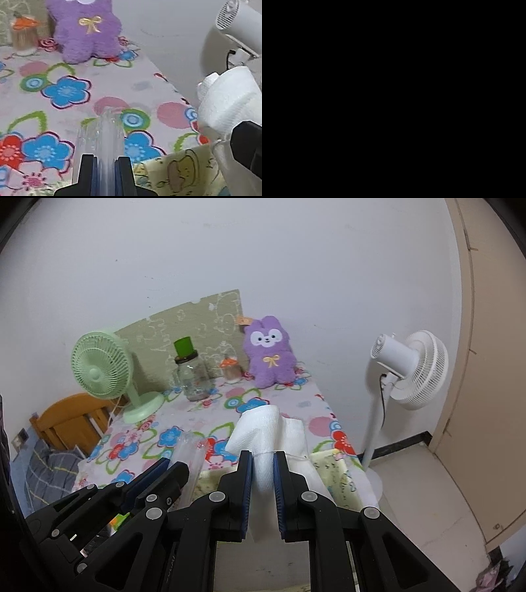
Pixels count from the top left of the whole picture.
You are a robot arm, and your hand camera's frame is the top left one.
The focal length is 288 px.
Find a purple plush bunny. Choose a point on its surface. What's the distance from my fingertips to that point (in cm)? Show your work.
Where the fingertips would meet: pixel (101, 163), depth ≈ 13.1 cm
Purple plush bunny: pixel (83, 17), depth ≈ 53.7 cm
Ahead = object depth - fingertip depth = 53.7 - 13.1 = 40.6 cm
Right of the fingertips ≈ -3.4 cm
Down from the fingertips ≈ -17.1 cm
Total distance = √(ahead² + right² + down²) = √(40.6² + (-3.4)² + (-17.1)²) = 44.2 cm
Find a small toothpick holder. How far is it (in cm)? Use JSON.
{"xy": [24, 36], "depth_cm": 56.7}
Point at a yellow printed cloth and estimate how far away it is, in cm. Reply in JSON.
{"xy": [186, 177], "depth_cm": 23.5}
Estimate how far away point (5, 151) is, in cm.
36.2
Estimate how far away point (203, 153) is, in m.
0.23
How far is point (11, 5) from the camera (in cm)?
60.5
